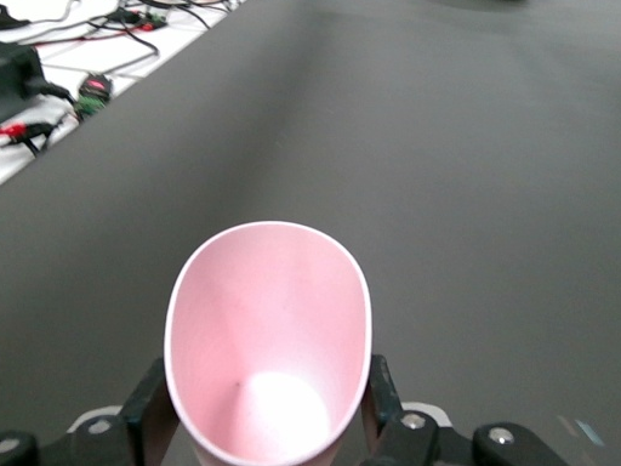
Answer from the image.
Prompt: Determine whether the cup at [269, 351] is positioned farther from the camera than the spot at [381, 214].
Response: no

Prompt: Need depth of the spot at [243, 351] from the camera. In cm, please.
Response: 18 cm

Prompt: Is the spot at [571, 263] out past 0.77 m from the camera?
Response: no

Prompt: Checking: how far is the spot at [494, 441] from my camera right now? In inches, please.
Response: 4 in

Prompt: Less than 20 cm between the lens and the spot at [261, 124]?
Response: no

